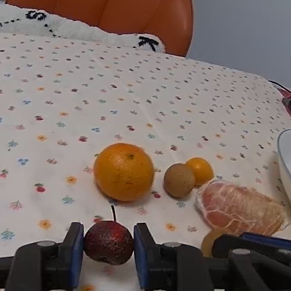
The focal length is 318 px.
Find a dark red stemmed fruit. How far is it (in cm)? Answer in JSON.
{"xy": [108, 242], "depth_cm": 15.2}
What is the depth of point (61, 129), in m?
0.28
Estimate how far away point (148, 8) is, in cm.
74.0
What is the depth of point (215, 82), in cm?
49.9
